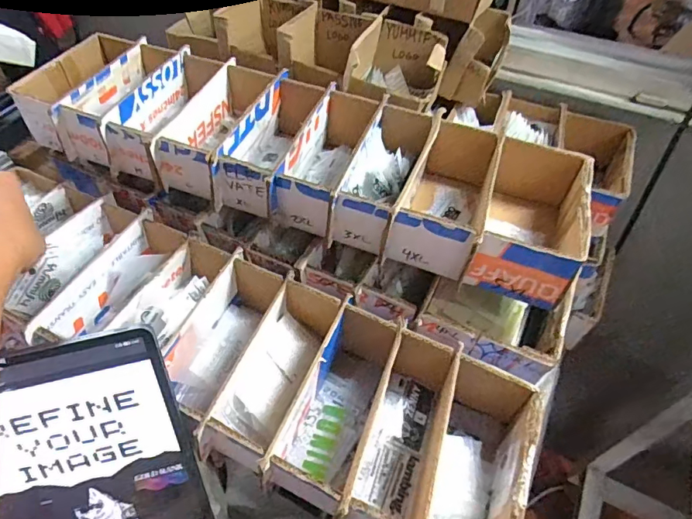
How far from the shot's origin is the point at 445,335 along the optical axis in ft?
1.519

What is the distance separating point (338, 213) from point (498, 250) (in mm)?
152

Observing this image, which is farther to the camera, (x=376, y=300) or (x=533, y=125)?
(x=533, y=125)

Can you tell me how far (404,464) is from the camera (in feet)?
1.391

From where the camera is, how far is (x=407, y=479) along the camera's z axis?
16.43 inches

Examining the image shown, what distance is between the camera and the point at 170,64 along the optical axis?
57.1 cm

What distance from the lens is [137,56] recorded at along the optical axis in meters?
0.599

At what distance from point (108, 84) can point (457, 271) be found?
18.31 inches

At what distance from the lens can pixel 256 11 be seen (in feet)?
2.257

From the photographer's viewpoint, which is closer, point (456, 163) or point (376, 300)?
point (376, 300)

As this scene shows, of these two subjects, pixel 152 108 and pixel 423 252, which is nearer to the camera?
pixel 423 252

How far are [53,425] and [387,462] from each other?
0.273 m

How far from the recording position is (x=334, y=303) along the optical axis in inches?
17.88

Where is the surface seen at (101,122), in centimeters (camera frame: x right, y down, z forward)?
(-25.7, -14.3, 48.6)

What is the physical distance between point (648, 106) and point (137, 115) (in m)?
0.662

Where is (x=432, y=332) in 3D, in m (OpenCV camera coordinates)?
(0.084, 0.071, 0.467)

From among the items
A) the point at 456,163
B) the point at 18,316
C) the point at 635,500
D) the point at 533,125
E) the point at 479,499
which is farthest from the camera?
the point at 635,500

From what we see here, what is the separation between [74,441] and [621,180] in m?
0.631

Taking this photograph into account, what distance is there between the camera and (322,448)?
430 mm

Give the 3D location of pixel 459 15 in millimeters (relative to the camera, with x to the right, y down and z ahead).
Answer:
(142, -305, 605)

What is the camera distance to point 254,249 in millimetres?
504

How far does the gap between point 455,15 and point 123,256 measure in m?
0.494

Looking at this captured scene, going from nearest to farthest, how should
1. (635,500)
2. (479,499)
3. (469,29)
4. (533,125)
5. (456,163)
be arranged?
(479,499) → (456,163) → (469,29) → (533,125) → (635,500)
